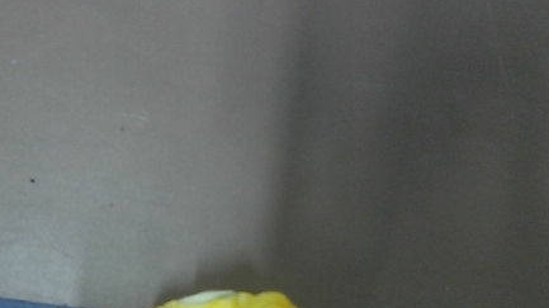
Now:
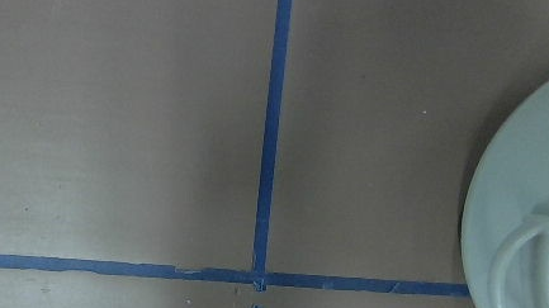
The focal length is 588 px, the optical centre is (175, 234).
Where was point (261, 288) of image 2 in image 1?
out of view
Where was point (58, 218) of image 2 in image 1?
[112, 210]
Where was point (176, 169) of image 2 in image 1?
[425, 102]
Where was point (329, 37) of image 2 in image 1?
out of view
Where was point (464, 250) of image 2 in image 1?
out of view
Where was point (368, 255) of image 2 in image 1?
out of view
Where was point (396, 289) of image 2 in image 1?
out of view
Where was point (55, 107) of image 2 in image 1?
out of view
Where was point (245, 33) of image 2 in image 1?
out of view
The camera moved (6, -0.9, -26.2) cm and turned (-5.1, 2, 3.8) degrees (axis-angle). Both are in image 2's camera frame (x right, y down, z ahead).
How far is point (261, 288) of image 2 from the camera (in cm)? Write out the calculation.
Match in image 1: out of view, so can't triangulate
Depth by eye ≈ 44.1 cm
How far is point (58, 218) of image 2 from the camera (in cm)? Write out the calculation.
Match in image 1: (112, 210)
Lens distortion: small
Without the rotation = (112, 210) rotated by (5.1, -2, -3.8) degrees = (87, 162)
Parallax in y = 162 - 218 = -56 px
Pixels from centre = 162 - 234 = -72 px
Depth = (focal length · move down - pixels from centre · move ahead) / parallax = (588 · (-0.9) - (-72) · (-26.2)) / (-56) = (-529.2 - 1886.4) / (-56) = -2415.6 / (-56) = 43.1 cm
